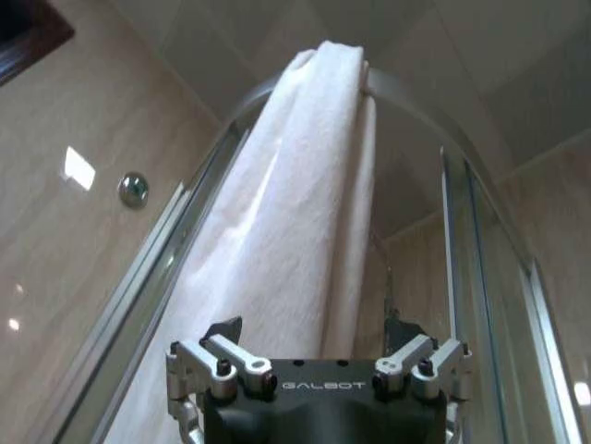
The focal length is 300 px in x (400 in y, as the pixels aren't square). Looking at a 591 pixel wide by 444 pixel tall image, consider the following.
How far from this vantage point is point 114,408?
0.438 m

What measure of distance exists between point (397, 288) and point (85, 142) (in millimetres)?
1227

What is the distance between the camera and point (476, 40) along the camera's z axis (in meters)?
0.963

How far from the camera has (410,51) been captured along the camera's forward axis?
40.35 inches

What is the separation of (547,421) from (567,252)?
40.4 centimetres

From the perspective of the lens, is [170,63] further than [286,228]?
Yes

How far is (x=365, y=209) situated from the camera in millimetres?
523

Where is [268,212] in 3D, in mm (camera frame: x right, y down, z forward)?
(-43, -14, 387)

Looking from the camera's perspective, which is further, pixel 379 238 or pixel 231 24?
pixel 379 238

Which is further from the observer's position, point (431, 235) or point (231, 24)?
point (431, 235)

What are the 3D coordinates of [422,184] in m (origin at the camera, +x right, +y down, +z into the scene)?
(0.511, -0.133, 1.283)

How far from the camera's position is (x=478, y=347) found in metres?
0.487

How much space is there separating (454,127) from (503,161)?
0.551 metres

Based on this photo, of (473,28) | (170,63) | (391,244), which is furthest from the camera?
(391,244)

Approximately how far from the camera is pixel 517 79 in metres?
0.992

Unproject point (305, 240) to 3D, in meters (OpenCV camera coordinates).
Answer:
(0.004, 0.013, 0.361)

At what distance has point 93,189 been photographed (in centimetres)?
93.9

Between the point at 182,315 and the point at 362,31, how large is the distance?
96.4 cm

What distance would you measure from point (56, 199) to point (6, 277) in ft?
0.644

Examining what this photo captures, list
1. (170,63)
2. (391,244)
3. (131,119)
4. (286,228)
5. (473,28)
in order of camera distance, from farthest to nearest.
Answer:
(391,244) → (170,63) → (131,119) → (473,28) → (286,228)

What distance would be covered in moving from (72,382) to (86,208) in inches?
15.07

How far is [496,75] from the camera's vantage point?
3.288 feet

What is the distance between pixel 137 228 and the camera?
99.1 cm
